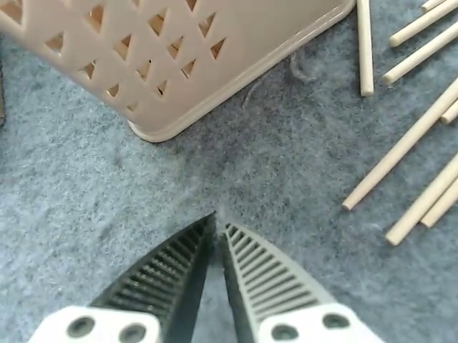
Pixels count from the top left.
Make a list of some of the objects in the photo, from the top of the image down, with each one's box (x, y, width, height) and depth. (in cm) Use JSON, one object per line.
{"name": "beige plastic basket", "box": [0, 0, 355, 141], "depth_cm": 13.4}
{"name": "wooden stick", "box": [389, 0, 69, 47], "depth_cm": 15.2}
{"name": "wooden stick", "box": [357, 0, 17, 96], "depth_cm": 15.5}
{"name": "wooden stick", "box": [383, 22, 75, 62], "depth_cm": 14.7}
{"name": "wooden stick", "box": [343, 78, 115, 131], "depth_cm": 13.9}
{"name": "wooden stick", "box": [441, 101, 17, 23], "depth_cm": 13.7}
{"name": "wooden stick", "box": [386, 154, 72, 92], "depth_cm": 13.2}
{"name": "wooden stick", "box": [421, 179, 37, 49], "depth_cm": 13.0}

